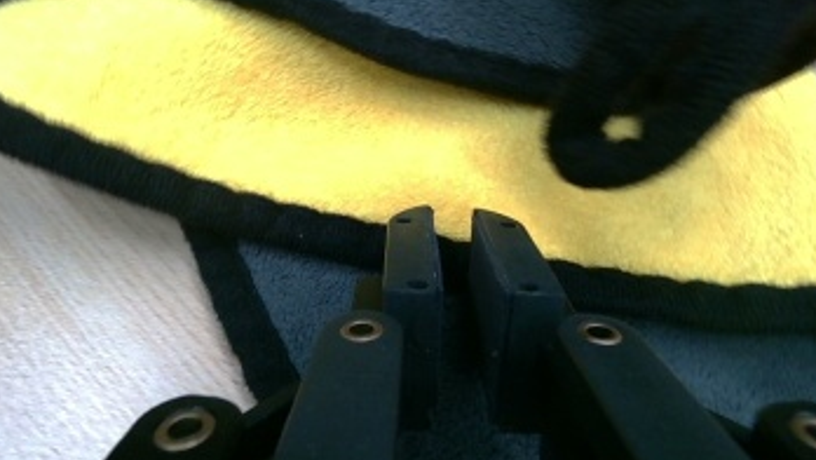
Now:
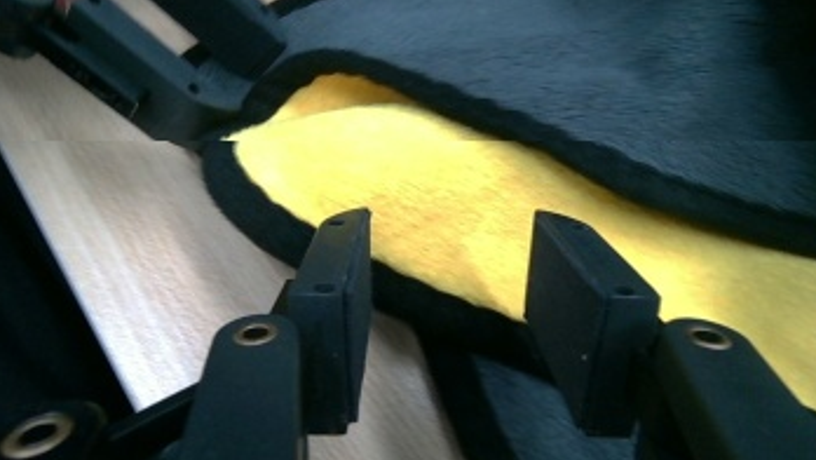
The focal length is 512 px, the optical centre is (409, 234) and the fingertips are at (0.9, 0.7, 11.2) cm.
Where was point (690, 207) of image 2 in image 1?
[462, 72]
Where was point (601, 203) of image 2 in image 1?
[376, 79]
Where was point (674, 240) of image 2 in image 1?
[459, 110]
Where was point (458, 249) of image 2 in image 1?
[214, 135]
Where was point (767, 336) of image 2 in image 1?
[545, 190]
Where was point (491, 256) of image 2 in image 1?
[255, 142]
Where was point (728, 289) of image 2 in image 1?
[509, 150]
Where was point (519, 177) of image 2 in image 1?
[277, 56]
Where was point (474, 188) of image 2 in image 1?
[226, 70]
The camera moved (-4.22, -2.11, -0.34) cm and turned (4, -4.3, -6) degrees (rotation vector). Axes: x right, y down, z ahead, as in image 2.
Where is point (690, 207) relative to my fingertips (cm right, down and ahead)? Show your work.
In image 1: (462, 72)
Lens distortion: small
Corrected for the turn = (462, 72) rotated by (-4, 4.3, 6) degrees = (515, 117)
Disparity in x = 515 − 690 = -175 px
Pixels from centre = 515 − 409 = 106 px
Depth = (focal length × move right − pixels from centre × move ahead) / disparity = (512 × (-4.22) − 106 × (-0.34)) / (-175) = (-2160.64 − (-36.04)) / (-175) = -2124.6 / (-175) = 12.1 cm
Right of the camera = (x − centre x) × depth / focal length = (690 − 409) × 12.1 / 512 = 6.6 cm
Down from the camera = (y − centre y) × depth / focal length = (207 − 234) × 12.1 / 512 = -0.6 cm
Offset = (right, down, depth) − fingertips = (6.6, -0.6, 12.1) − (0.9, 0.7, 11.2) = (5.7, -1.3, 0.9) cm
Between the fingers? no
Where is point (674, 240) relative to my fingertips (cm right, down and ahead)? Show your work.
In image 1: (459, 110)
Lens distortion: small
Corrected for the turn = (459, 110) rotated by (-4, 4.3, 6) degrees = (508, 154)
Disparity in x = 508 − 674 = -166 px
Pixels from centre = 508 − 409 = 99 px
Depth = (focal length × move right − pixels from centre × move ahead) / disparity = (512 × (-4.22) − 99 × (-0.34)) / (-166) = (-2160.64 − (-33.66)) / (-166) = -2126.98 / (-166) = 12.8 cm
Right of the camera = (x − centre x) × depth / focal length = (674 − 409) × 12.8 / 512 = 6.6 cm
Down from the camera = (y − centre y) × depth / focal length = (240 − 234) × 12.8 / 512 = 0.2 cm
Offset = (right, down, depth) − fingertips = (6.6, 0.2, 12.8) − (0.9, 0.7, 11.2) = (5.7, -0.5, 1.6) cm
Between the fingers? no
